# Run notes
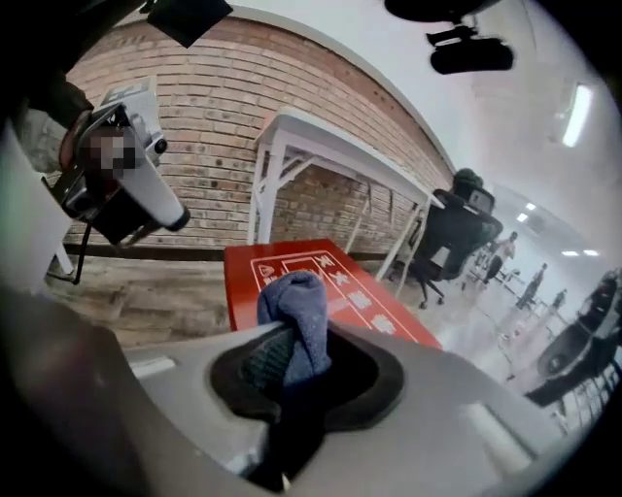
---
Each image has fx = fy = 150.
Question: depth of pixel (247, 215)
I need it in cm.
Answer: Around 84.7 cm.

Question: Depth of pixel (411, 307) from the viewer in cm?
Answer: Around 104.9 cm.

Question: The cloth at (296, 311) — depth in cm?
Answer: Around 7.2 cm.

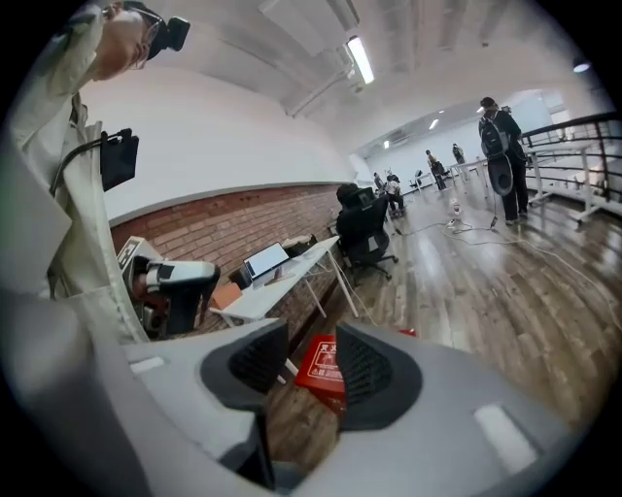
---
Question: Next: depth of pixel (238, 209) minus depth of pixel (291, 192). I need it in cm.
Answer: Around -63.9 cm.

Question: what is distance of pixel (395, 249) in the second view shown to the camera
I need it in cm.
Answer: Around 213.5 cm.

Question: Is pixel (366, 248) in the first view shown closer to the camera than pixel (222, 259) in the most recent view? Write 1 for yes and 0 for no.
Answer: 0

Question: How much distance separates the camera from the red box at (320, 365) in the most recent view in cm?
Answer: Around 39.3 cm.

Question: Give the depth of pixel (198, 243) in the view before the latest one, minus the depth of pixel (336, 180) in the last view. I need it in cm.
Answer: -207.3 cm.

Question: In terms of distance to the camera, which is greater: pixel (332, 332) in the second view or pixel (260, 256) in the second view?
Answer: Pixel (332, 332) in the second view.

